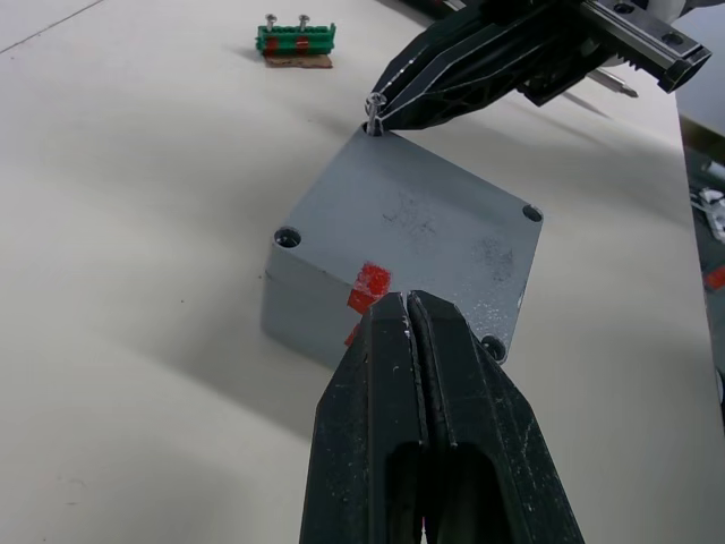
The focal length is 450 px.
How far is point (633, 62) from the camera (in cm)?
14.8
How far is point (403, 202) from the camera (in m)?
0.150
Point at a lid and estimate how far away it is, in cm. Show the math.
Pixel: (418, 227)
Edges: (316, 183), (525, 287)
Span in the image = √((525 − 316)² + (287 − 183)²) = 233 px
Physical span ≈ 7.5 cm
Distance from the camera = focal length × physical span ÷ span in the image = 450 × 7.5 ÷ 233 = 14.5 cm
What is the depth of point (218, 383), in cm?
15.1
